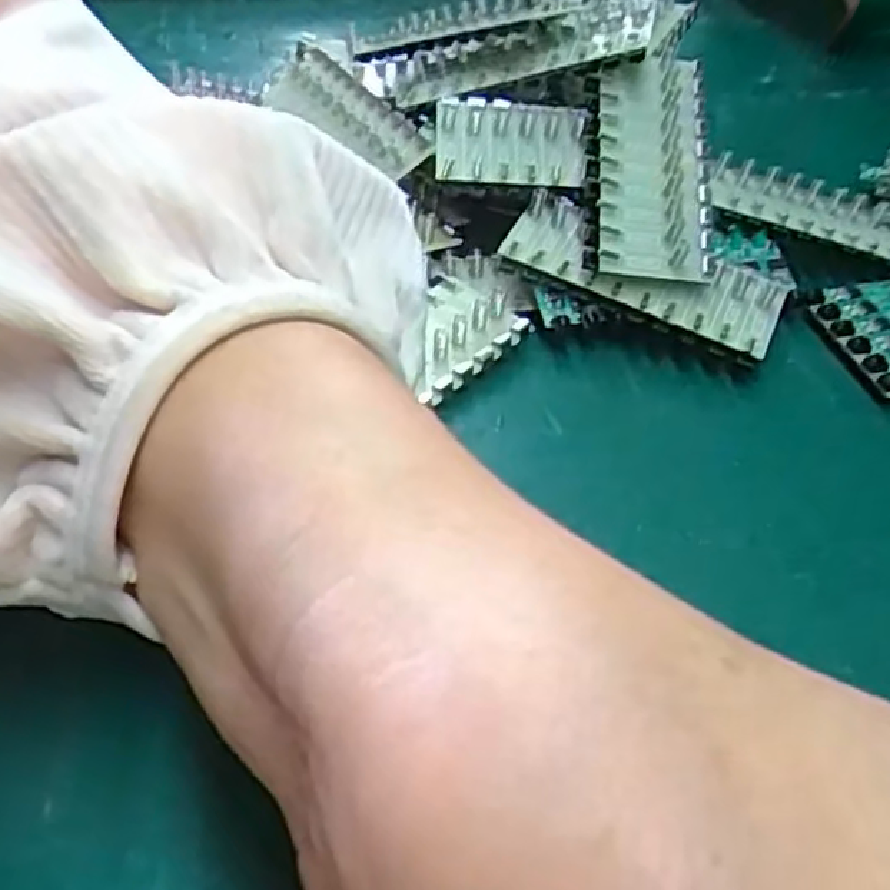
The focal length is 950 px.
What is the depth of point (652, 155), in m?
0.276
